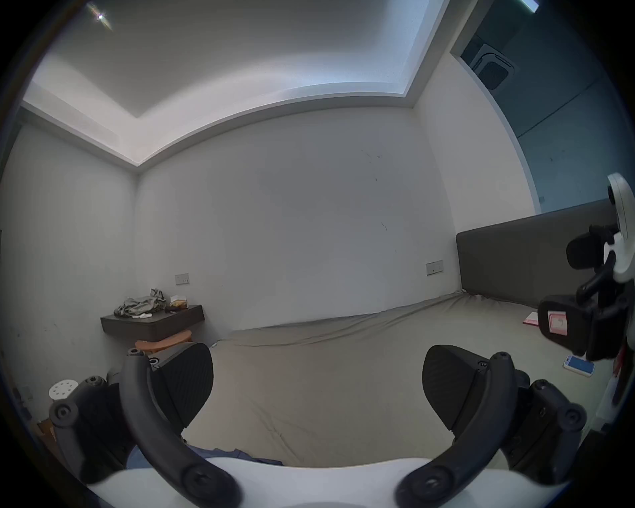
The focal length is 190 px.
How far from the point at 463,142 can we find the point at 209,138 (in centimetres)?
229.1

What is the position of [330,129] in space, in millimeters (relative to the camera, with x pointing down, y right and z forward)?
(-1109, 117, 1455)

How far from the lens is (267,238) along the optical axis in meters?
1.44

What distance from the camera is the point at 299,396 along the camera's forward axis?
0.55 meters

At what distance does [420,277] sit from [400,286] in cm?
19.3

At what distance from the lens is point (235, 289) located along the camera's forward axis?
1.43 meters

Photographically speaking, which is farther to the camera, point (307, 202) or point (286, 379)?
point (307, 202)

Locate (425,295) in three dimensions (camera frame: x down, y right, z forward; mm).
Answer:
(337, 881, 1371)

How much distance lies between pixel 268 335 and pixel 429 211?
1594 mm

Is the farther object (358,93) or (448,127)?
(358,93)

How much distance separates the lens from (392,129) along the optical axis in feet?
4.70

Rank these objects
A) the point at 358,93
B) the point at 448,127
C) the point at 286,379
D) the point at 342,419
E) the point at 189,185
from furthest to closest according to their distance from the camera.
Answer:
1. the point at 189,185
2. the point at 358,93
3. the point at 448,127
4. the point at 286,379
5. the point at 342,419

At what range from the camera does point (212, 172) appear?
1481 millimetres

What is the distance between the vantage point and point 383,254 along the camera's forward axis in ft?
4.59

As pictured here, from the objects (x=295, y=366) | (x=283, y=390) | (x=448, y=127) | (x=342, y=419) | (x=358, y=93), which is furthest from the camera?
(x=358, y=93)

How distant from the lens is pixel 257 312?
4.652ft

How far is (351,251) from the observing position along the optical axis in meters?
1.41

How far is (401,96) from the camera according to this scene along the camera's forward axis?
1.30 meters

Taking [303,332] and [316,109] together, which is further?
[316,109]

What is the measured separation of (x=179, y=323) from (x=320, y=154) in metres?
1.74

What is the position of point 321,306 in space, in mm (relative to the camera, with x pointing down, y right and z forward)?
(398, 30, 1401)

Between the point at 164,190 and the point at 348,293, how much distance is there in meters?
2.08

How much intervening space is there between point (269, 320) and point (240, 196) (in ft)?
3.42
